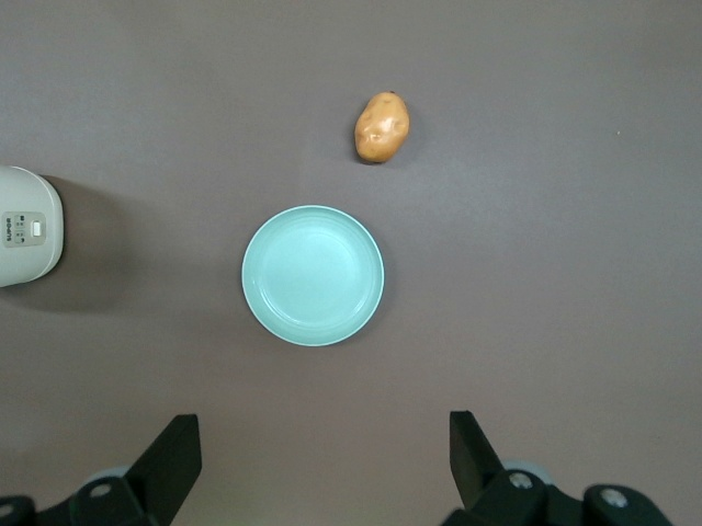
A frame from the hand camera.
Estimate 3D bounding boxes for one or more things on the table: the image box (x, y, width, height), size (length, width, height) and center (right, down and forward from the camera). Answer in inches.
- turquoise plate: [242, 205, 142, 141], [7.6, 7.6, 0.7], [-2.1, 0.8, 23.8] in

